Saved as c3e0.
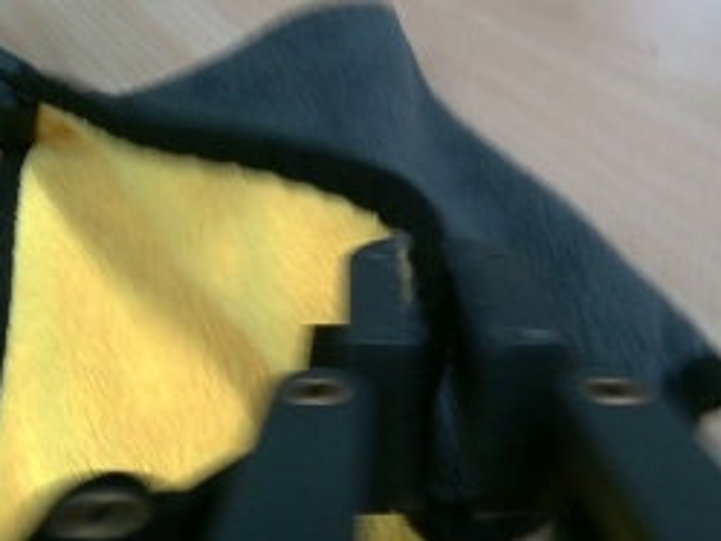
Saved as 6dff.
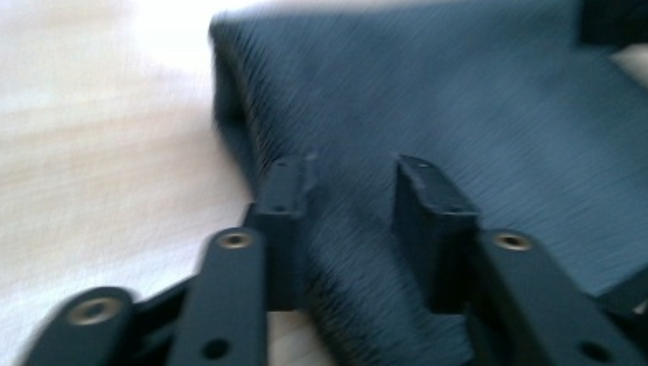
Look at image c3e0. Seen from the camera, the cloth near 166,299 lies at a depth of 18cm.
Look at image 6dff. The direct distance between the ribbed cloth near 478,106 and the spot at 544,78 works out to 5cm.
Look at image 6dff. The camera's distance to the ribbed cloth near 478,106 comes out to 15cm.
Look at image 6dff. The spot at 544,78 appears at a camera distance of 17cm.
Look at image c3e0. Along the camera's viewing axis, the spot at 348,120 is 20cm out.
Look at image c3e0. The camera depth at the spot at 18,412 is 17cm.
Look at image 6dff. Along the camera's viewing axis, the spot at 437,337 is 9cm out.
